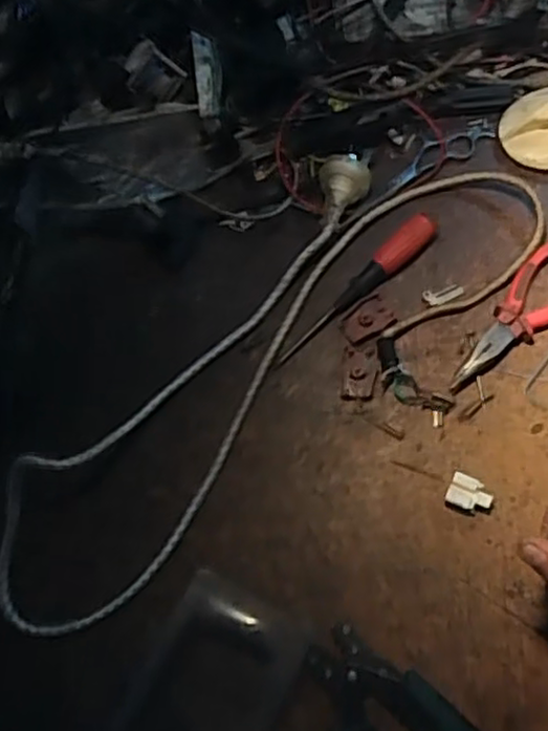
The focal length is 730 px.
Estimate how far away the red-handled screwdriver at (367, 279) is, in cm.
55.4
